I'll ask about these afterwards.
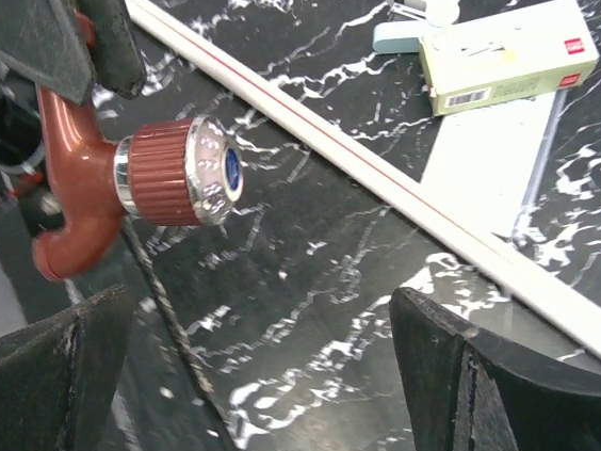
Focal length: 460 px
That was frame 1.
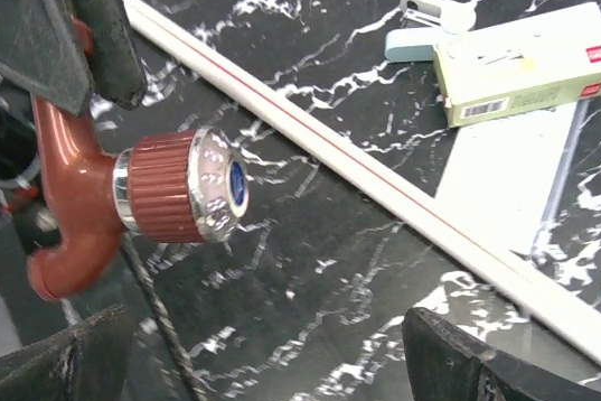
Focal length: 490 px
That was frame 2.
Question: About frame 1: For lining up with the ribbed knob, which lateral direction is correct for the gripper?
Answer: Left

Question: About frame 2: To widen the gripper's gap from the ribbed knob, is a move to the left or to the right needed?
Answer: Right

